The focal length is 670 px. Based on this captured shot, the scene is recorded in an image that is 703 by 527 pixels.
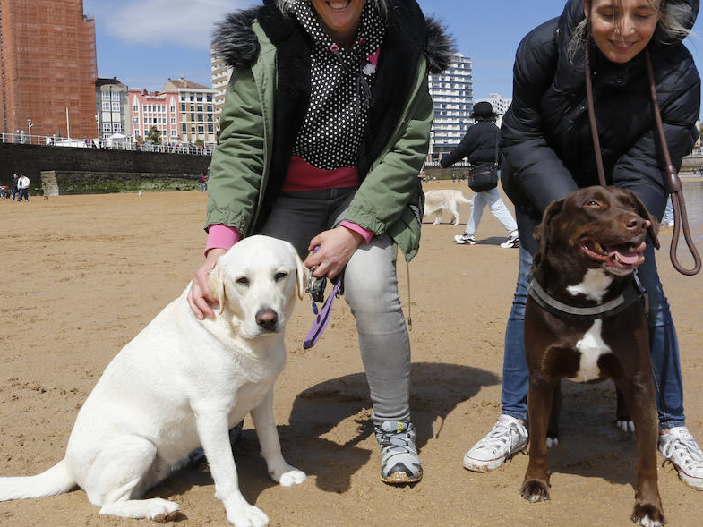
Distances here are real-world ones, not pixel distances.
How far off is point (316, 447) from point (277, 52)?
201 cm

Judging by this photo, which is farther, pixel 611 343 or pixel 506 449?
pixel 506 449

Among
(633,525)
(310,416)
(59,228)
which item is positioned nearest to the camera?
(633,525)

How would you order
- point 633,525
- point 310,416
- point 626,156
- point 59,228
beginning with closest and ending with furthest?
1. point 633,525
2. point 626,156
3. point 310,416
4. point 59,228

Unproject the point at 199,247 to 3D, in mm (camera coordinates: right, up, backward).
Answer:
(-2901, 325, -12761)

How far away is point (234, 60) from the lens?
310 centimetres

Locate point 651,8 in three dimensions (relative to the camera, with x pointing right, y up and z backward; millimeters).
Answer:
(1240, 1057, -2726)

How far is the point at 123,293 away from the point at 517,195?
574 centimetres

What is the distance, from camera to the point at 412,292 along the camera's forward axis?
315 inches

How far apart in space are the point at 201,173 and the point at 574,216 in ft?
193

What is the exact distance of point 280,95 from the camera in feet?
10.2

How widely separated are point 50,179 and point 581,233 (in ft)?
152

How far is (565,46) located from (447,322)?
371 centimetres

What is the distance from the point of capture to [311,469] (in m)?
3.30

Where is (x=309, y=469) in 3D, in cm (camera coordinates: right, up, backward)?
(-20, -97, -330)

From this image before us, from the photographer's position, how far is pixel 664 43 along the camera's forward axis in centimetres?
297

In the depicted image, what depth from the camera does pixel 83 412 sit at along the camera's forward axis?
2.85m

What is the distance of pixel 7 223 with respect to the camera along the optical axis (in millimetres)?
19910

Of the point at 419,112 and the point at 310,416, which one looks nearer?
the point at 419,112

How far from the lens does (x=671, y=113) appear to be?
3.07 m

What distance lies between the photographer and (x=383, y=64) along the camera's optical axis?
319cm

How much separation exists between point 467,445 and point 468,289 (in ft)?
14.9

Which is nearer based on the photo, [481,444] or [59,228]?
[481,444]
